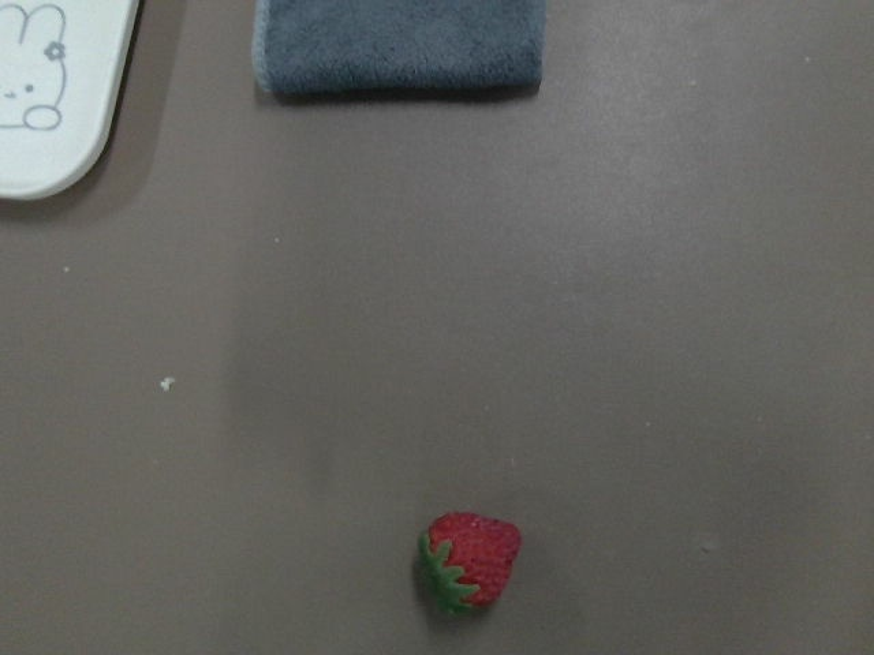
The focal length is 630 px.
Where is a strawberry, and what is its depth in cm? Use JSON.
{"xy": [469, 549], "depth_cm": 20.7}
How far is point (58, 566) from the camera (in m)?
0.248
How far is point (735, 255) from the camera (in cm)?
24.3
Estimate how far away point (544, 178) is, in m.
0.256
